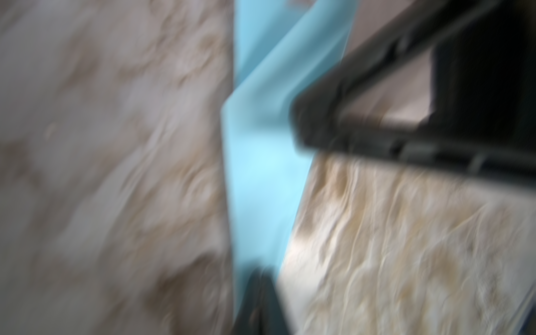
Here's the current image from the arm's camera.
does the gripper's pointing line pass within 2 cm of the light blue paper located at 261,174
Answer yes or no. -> no
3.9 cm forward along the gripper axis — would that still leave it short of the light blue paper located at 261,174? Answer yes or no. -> no
